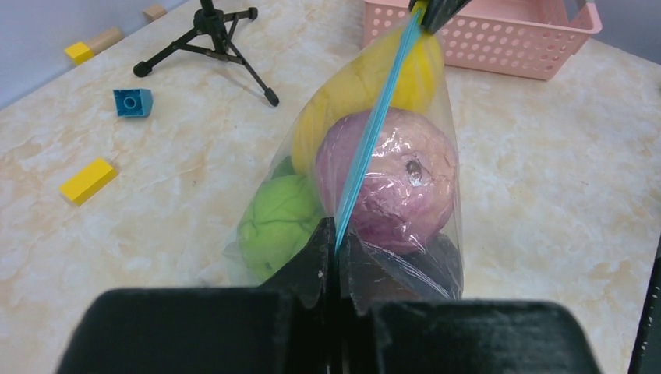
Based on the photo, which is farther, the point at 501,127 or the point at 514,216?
the point at 501,127

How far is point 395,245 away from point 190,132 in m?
0.33

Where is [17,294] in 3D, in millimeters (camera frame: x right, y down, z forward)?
(-289, 97, 303)

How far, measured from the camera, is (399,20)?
426 mm

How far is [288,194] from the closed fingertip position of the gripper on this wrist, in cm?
3.0

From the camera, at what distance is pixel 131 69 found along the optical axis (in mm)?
451

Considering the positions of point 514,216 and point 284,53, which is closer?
point 514,216

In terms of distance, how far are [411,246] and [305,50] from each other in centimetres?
40.7

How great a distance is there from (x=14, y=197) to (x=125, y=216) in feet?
0.41

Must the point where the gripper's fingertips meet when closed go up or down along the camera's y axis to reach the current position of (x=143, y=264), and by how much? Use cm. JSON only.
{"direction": "down", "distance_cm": 5.5}

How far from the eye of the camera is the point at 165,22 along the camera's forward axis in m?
0.50

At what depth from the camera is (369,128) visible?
0.471 feet

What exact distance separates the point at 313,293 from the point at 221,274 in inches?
10.71

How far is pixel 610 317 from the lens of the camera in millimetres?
313

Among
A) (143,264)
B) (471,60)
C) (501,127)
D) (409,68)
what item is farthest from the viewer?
(471,60)

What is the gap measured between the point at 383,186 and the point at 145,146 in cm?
34.6

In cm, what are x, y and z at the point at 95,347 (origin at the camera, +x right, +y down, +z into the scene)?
(-2.2, 1.5, 3.1)

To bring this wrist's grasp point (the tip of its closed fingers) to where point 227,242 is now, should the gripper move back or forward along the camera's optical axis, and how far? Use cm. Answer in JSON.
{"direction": "forward", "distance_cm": 18.6}

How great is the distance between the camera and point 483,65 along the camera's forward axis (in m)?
0.47

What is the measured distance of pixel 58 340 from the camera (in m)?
0.29

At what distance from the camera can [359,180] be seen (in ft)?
0.44

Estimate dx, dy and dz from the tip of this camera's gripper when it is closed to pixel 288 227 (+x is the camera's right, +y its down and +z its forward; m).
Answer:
(-0.022, -0.001, 0.006)

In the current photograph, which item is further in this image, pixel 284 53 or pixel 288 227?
pixel 284 53

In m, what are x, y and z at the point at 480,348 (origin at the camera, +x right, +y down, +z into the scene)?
(0.013, 0.015, 0.031)

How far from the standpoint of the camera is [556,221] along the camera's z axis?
361mm

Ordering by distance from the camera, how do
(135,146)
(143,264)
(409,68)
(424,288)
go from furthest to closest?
1. (135,146)
2. (143,264)
3. (409,68)
4. (424,288)
